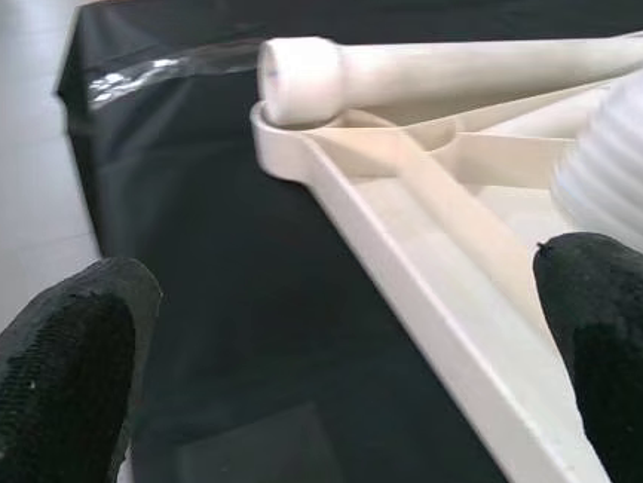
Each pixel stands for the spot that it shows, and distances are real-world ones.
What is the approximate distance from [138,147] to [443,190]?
20.4 cm

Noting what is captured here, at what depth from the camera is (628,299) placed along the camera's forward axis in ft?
0.255

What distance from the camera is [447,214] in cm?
28.5

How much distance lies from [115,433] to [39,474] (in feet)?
0.060

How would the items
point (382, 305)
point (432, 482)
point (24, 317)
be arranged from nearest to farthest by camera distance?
point (24, 317)
point (432, 482)
point (382, 305)

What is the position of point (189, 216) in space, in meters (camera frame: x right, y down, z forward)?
(-0.071, -0.013, 0.325)

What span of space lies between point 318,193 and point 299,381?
0.370 ft

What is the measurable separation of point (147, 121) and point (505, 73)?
236mm

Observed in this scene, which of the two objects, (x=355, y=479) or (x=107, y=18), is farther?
(x=107, y=18)

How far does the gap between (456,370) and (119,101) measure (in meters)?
0.326

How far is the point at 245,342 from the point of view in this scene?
257 millimetres

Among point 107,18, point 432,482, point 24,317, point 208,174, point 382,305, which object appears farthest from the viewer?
point 107,18

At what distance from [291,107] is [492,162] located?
0.349 feet

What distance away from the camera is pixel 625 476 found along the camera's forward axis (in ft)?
0.254

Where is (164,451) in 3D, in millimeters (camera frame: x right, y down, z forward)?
(-57, 76, 223)

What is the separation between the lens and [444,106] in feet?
1.065

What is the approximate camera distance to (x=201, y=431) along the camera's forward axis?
227 millimetres

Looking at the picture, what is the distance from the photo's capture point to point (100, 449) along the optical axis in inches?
3.00

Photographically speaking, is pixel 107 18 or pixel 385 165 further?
pixel 107 18

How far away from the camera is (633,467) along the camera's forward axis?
0.248 feet

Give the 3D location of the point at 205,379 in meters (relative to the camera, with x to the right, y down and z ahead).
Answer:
(-0.046, 0.055, 0.244)

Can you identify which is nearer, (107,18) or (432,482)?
(432,482)

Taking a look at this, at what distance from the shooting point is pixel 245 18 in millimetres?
558
